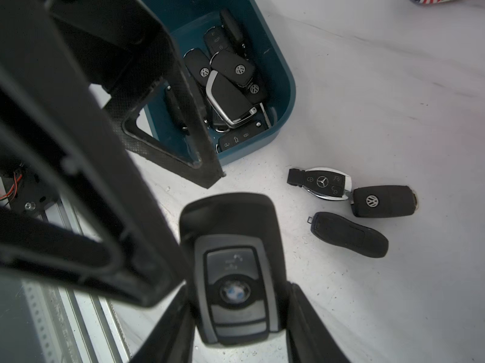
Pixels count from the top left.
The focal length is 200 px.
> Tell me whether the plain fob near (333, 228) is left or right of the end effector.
Right
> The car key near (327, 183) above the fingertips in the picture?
Yes
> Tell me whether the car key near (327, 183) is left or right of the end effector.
Right
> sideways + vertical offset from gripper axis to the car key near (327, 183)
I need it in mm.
104 millimetres right, 25 millimetres down
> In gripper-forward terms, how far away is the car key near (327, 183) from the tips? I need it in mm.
159 millimetres
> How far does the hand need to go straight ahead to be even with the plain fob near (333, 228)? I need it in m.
0.129 metres
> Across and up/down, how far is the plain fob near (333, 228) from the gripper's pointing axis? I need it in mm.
108 millimetres right, 65 millimetres down
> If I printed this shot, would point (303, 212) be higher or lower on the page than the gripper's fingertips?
Higher
